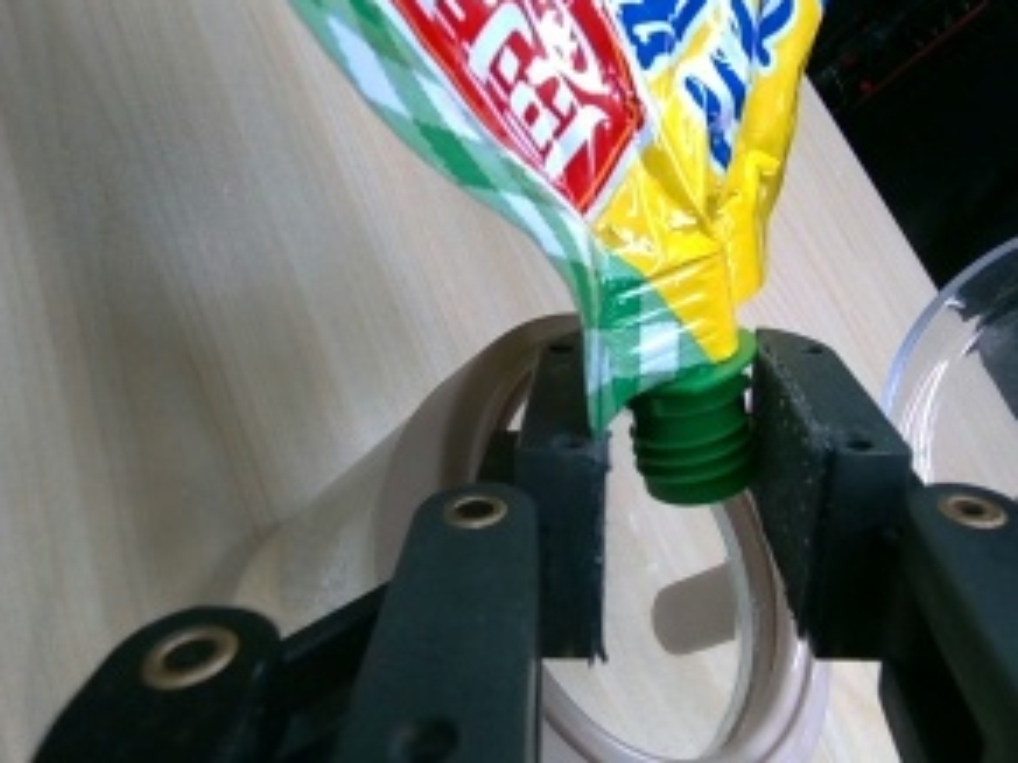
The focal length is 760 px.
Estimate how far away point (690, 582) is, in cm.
19.3
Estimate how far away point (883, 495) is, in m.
0.075
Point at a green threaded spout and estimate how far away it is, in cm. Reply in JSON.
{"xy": [690, 435], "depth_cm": 9.1}
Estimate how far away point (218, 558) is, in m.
0.163
